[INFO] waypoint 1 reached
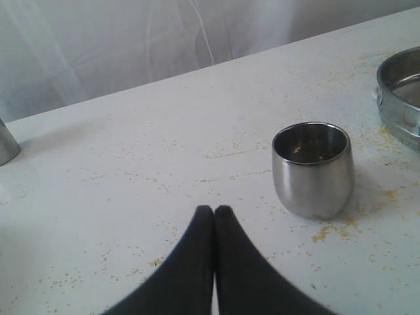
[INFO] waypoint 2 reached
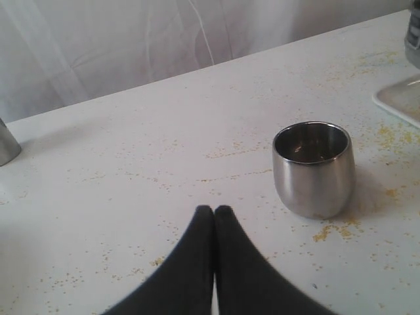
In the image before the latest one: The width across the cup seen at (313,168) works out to 7.1 centimetres.
